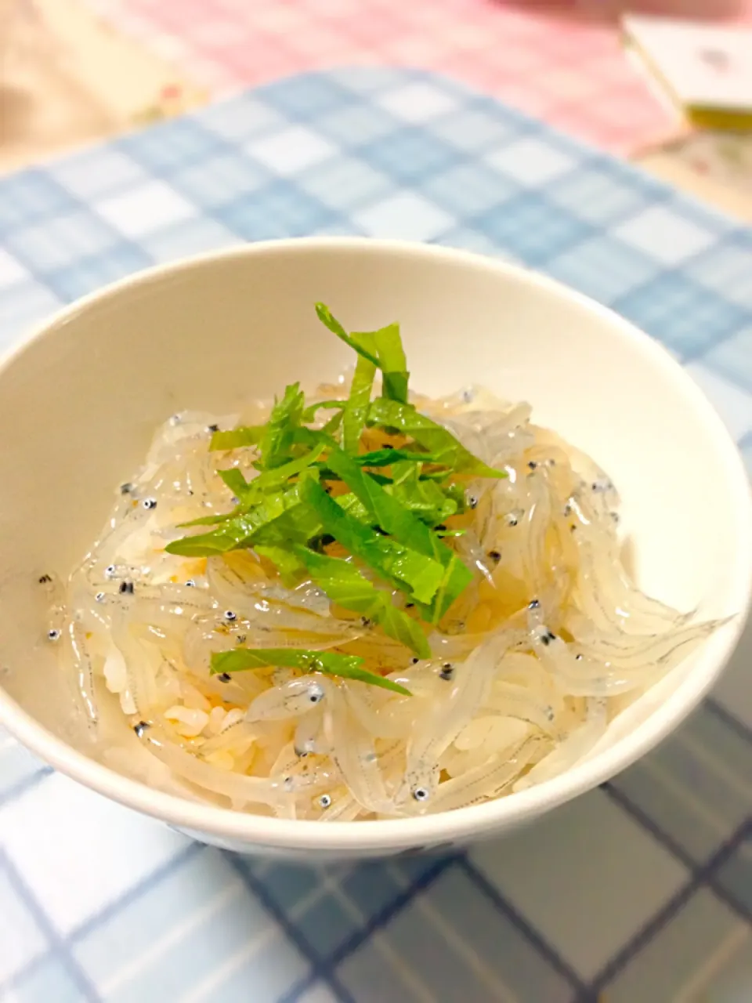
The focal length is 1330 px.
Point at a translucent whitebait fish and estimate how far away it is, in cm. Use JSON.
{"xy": [357, 733], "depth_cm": 18.2}
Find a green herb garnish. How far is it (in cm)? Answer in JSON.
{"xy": [353, 514], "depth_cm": 19.1}
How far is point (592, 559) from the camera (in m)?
0.201
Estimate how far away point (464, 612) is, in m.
0.194
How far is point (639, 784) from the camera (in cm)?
20.0
